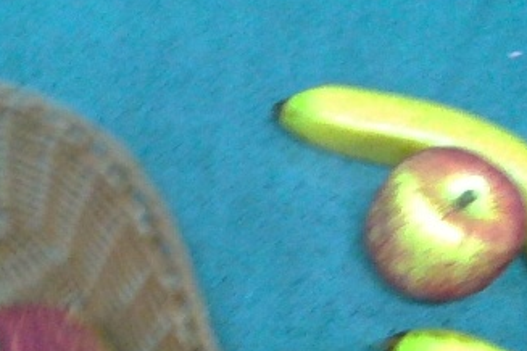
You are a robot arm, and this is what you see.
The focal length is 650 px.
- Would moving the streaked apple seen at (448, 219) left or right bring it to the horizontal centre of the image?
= left
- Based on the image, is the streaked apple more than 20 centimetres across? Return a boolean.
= False
